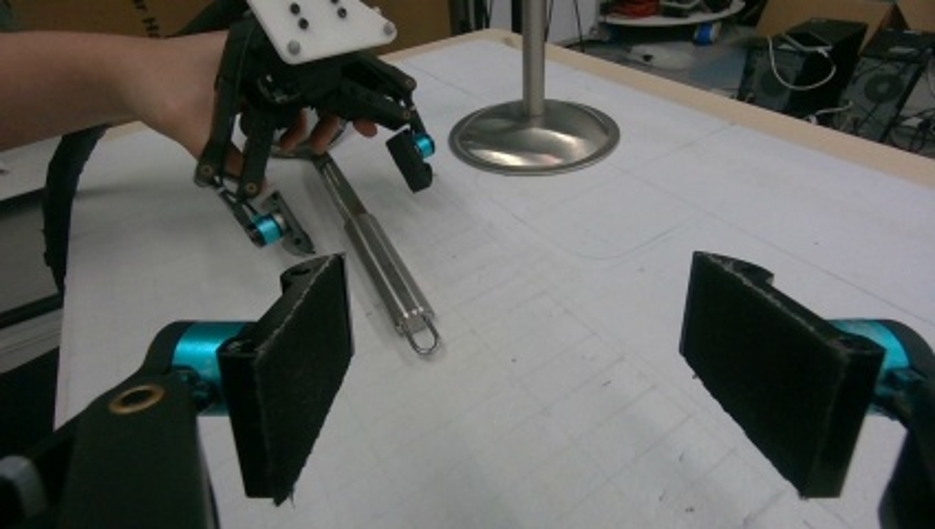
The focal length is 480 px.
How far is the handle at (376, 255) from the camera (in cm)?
28.8
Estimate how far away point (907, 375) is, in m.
0.067
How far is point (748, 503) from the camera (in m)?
0.173
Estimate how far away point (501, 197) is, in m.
0.347
